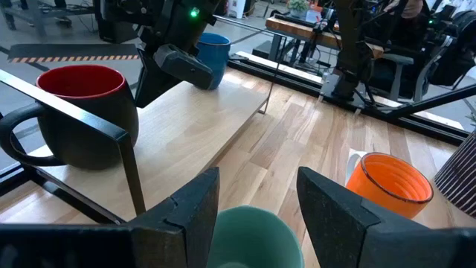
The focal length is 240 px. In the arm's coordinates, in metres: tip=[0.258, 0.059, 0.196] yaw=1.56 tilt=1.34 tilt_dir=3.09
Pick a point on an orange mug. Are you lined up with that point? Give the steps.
Orange mug: at (389, 192)
Going straight down, the gripper lands: below the picture
Offset right in the picture ≈ 0.181 m
Offset up in the picture ≈ 0.114 m
Picture right, in the arm's axes = (cos(yaw), sin(yaw)) = (cos(1.56), sin(1.56)) = (0.011, 1.000)
Picture up, in the arm's axes = (-sin(yaw), cos(yaw)) = (-1.000, 0.011)
Move = offset right × picture right + offset up × picture up = 0.181 × (0.011, 1.000) + 0.114 × (-1.000, 0.011) = (-0.112, 0.182) m
Goal = tip + move = (0.258, 0.059) + (-0.112, 0.182) = (0.146, 0.241) m
Length of the move = √((-0.112)² + 0.182²) = 0.214 m
Lined up (within 0.02 m)? 0.214 ≥ 0.02, so no
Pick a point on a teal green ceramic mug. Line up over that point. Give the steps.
Teal green ceramic mug: at (255, 243)
Going straight down, the gripper lands: below the picture
Offset right in the picture ≈ 0.029 m
Offset up in the picture ≈ 0.061 m
Picture right, in the arm's axes = (cos(yaw), sin(yaw)) = (cos(1.56), sin(1.56)) = (0.011, 1.000)
Picture up, in the arm's axes = (-sin(yaw), cos(yaw)) = (-1.000, 0.011)
Move = offset right × picture right + offset up × picture up = 0.029 × (0.011, 1.000) + 0.061 × (-1.000, 0.011) = (-0.061, 0.030) m
Goal = tip + move = (0.258, 0.059) + (-0.061, 0.030) = (0.197, 0.089) m
Length of the move = √((-0.061)² + 0.030²) = 0.068 m
Lined up before the move (within 0.02 m)? 0.068 ≥ 0.02, so no
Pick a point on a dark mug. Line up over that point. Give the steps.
Dark mug: at (91, 85)
Going straight down, the gripper lands: below the picture
Offset right in the picture ≈ -0.188 m
Offset up in the picture ≈ 0.203 m
Picture right, in the arm's axes = (cos(yaw), sin(yaw)) = (cos(1.56), sin(1.56)) = (0.011, 1.000)
Picture up, in the arm's axes = (-sin(yaw), cos(yaw)) = (-1.000, 0.011)
Move = offset right × picture right + offset up × picture up = -0.188 × (0.011, 1.000) + 0.203 × (-1.000, 0.011) = (-0.205, -0.186) m
Goal = tip + move = (0.258, 0.059) + (-0.205, -0.186) = (0.053, -0.127) m
Length of the move = √((-0.205)² + (-0.186)²) = 0.277 m
Lined up before the move (within 0.02 m)? 0.277 ≥ 0.02, so no
